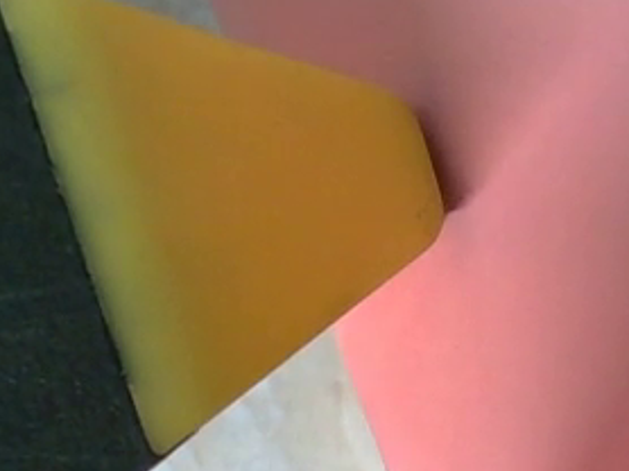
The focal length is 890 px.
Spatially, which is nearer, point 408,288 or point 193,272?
point 193,272

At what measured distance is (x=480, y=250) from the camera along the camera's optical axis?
9.1cm

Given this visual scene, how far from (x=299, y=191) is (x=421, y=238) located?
1.7cm

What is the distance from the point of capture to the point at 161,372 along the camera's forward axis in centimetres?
6.5

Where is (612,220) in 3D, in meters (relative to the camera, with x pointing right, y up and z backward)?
(0.025, 0.001, -0.074)

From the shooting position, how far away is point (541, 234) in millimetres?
83

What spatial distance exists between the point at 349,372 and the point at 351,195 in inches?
1.84

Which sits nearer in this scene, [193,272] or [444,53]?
[193,272]

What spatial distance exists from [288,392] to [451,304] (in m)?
0.05

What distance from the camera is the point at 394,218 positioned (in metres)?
0.08

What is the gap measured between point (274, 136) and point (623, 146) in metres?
0.03

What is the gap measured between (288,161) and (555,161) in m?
0.02

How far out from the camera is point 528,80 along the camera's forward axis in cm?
8.1

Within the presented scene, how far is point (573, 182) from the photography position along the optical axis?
7.8 centimetres

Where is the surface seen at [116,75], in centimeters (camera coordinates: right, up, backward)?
(-1.3, 1.1, -6.7)

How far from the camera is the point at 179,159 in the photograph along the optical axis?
68mm

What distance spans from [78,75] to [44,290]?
1.5cm

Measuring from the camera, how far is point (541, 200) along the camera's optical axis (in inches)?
3.22

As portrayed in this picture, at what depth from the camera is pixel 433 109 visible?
0.09m

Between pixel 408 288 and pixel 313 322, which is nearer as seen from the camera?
pixel 313 322

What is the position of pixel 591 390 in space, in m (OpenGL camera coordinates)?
(0.026, -0.014, -0.081)
